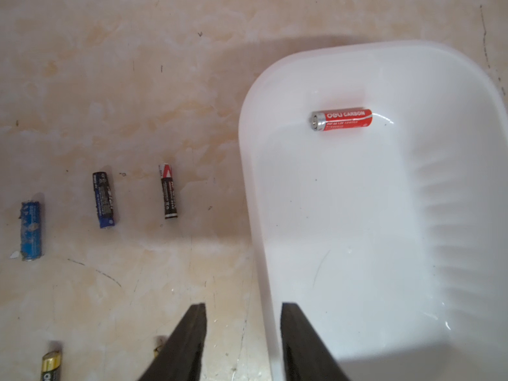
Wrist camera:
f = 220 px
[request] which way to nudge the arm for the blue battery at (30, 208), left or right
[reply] Left
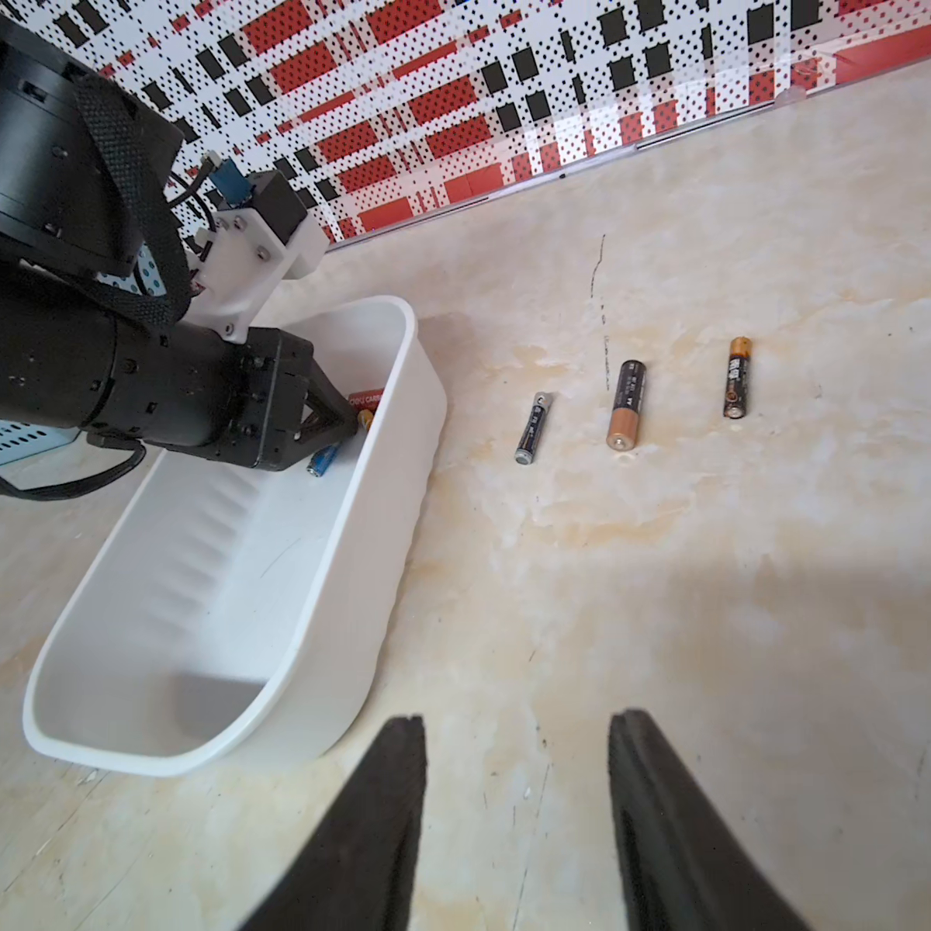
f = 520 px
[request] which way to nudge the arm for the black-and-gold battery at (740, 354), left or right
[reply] Right
